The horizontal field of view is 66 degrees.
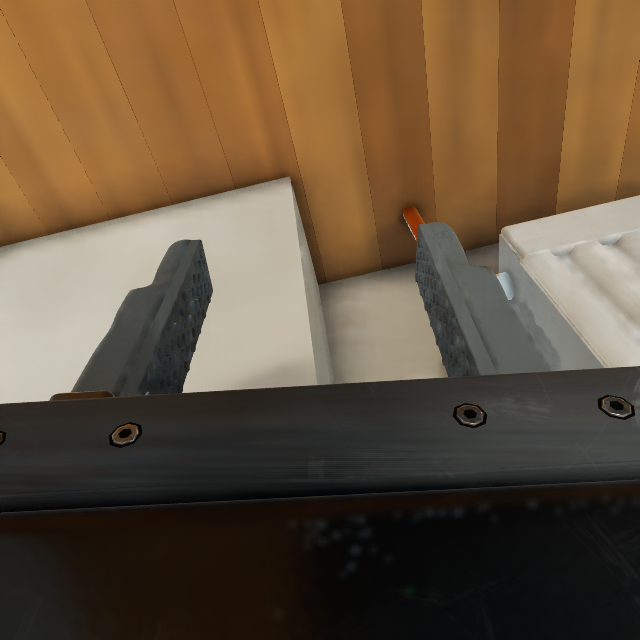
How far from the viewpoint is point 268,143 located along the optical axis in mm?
456

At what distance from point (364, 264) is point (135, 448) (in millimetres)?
488

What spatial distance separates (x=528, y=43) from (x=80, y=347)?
0.44 meters

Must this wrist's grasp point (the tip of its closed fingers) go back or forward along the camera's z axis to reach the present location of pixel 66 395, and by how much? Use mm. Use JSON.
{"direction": "back", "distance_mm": 68}

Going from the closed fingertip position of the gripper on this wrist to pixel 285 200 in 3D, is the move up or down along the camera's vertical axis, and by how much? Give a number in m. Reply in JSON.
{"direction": "up", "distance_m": 0.085}

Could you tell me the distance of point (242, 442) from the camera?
70 mm

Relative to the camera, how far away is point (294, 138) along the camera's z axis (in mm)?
456

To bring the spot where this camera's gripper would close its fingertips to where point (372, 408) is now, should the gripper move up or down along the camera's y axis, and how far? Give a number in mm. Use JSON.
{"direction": "down", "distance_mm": 33}

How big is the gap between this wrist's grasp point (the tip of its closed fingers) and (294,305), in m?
0.15

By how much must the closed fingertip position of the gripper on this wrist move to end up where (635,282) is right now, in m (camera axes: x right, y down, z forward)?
(0.197, -0.003, 0.142)

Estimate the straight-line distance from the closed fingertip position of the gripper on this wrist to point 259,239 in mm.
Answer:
235

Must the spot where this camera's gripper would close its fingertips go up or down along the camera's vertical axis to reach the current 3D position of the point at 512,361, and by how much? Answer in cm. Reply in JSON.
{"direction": "down", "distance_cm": 2.8}

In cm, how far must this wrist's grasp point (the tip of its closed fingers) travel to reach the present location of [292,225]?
24.0

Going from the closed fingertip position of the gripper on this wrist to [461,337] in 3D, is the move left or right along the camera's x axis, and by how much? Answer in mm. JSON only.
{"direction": "right", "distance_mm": 34}

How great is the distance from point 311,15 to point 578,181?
313 millimetres

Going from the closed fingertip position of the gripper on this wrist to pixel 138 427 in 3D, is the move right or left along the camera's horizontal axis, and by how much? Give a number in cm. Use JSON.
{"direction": "left", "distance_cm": 2.4}

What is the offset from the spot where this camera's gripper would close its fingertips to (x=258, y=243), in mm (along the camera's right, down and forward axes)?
(-45, -39, 221)

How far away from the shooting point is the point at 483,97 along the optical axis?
450 mm

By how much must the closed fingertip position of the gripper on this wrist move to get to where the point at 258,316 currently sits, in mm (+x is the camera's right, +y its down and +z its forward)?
(-36, 18, 147)

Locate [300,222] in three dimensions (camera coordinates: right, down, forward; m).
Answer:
(-0.019, -0.094, 0.474)
